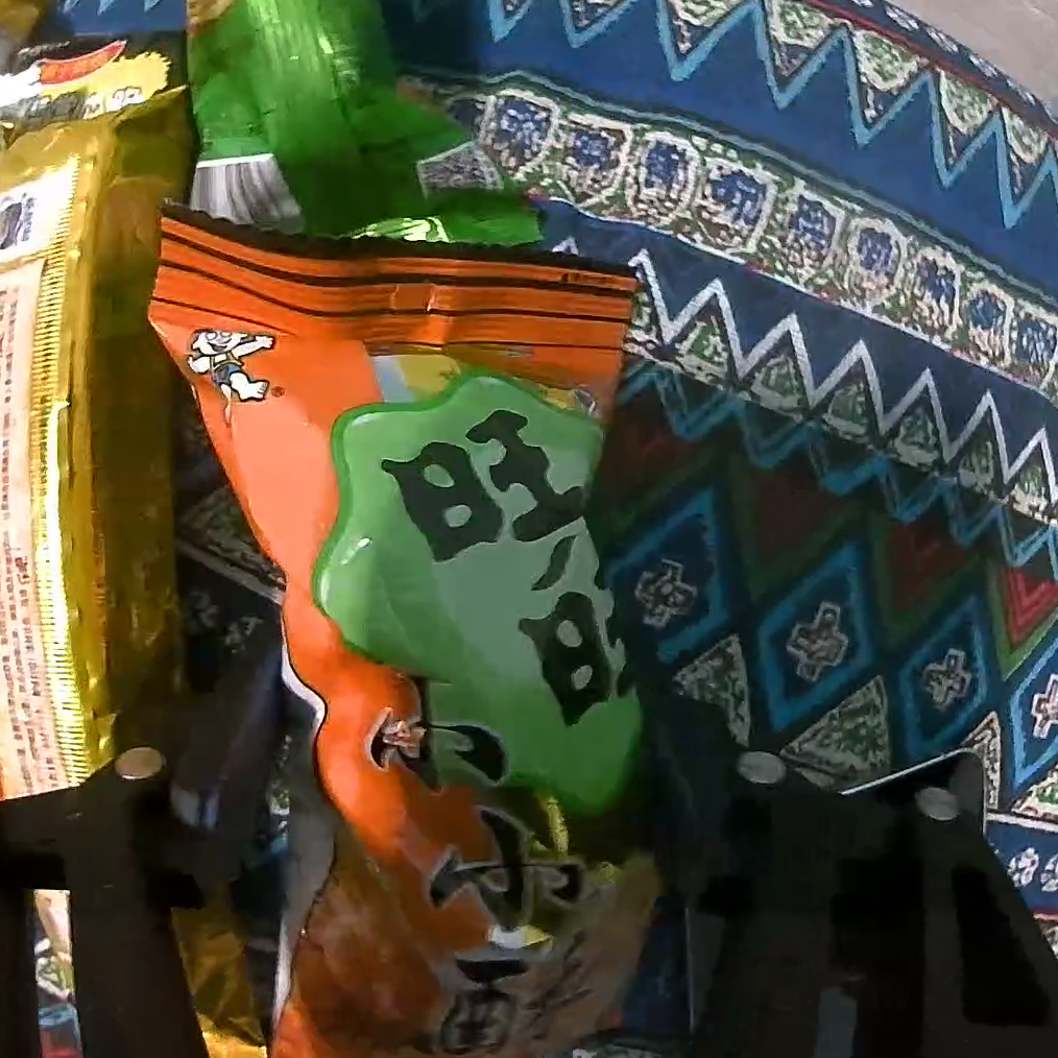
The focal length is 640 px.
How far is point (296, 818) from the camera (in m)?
0.081
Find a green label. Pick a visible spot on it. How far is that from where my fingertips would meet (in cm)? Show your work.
Where the fingertips would meet: pixel (451, 657), depth ≈ 12.9 cm
Green label: pixel (461, 598), depth ≈ 8.0 cm
Ahead = object depth − fingertip depth = 8.0 − 12.9 = -4.9 cm
Right of the fingertips ≈ 0.1 cm
Down from the fingertips ≈ -2.2 cm
Straight-line distance = √(ahead² + right² + down²) = √((-4.9)² + 0.1² + (-2.2)²) = 5.4 cm
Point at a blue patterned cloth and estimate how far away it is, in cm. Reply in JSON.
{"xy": [941, 454], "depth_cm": 11.3}
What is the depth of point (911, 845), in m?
0.054
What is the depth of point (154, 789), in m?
0.071
